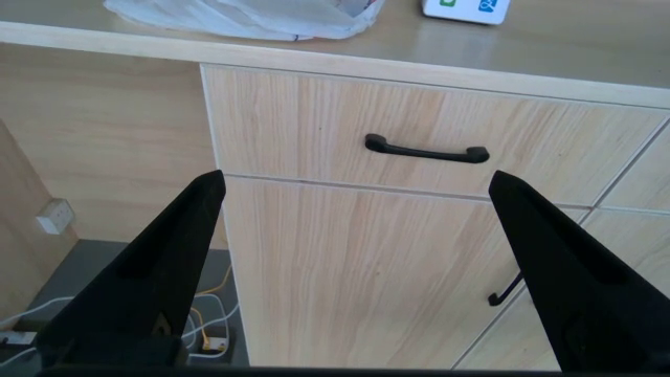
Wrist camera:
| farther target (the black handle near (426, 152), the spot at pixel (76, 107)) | spot at pixel (76, 107) |
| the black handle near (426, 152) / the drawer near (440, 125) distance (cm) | 3.0 |
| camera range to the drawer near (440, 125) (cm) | 34.5 |
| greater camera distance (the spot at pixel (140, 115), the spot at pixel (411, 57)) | spot at pixel (140, 115) |
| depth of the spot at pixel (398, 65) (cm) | 30.1 |
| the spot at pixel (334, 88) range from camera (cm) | 32.1 |
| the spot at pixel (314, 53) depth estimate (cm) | 29.6 |
